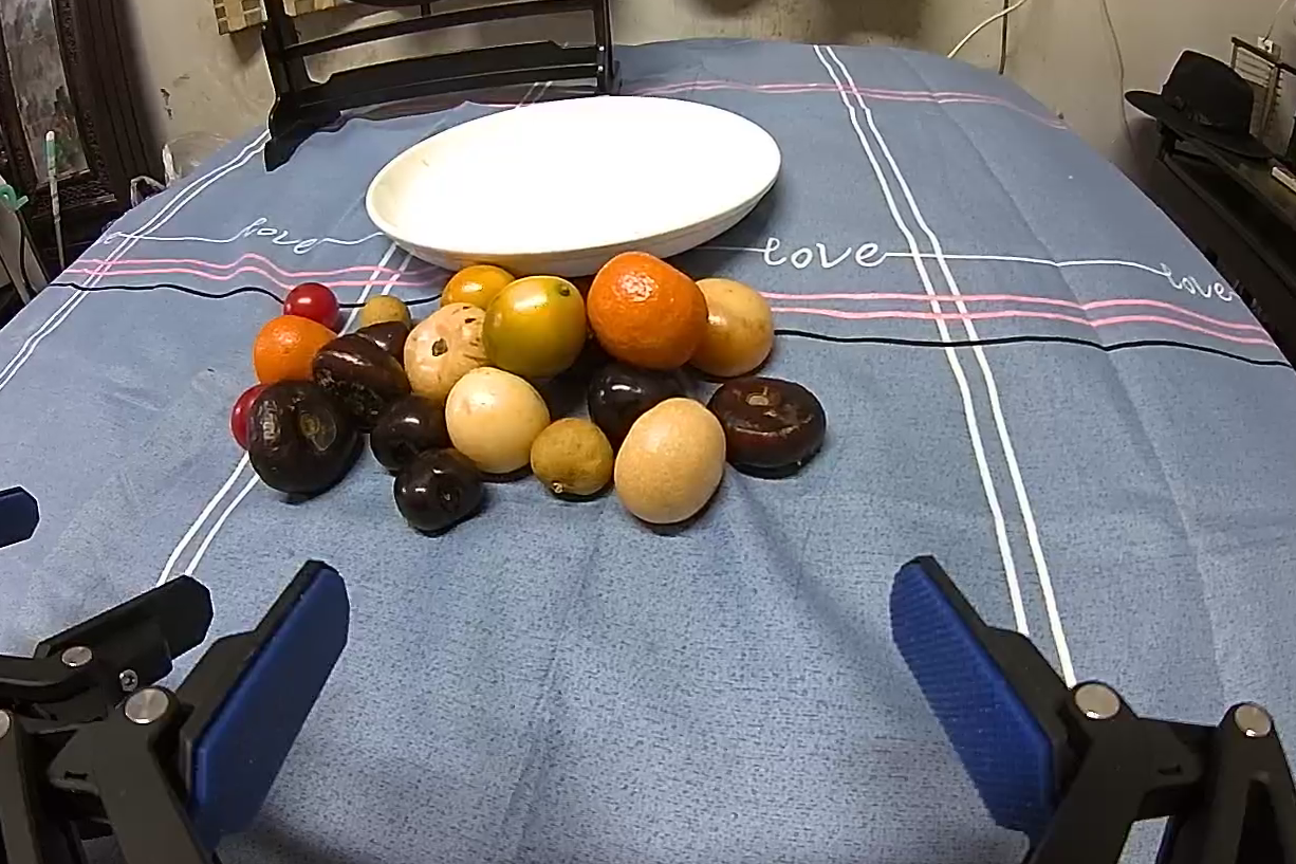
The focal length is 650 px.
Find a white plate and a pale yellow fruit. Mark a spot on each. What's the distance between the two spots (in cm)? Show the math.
White plate: at (558, 187), depth ≈ 41.7 cm
Pale yellow fruit: at (670, 464), depth ≈ 19.7 cm
Offset across the image ≈ 16.4 cm
Depth offset = 41.7 − 19.7 = 22.0 cm
Distance = √(offset across the image² + depth offset²) = √(16.4² + 22.0²) = 27.4 cm
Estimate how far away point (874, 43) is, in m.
1.049
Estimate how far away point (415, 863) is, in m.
0.127
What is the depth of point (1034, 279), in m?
0.292
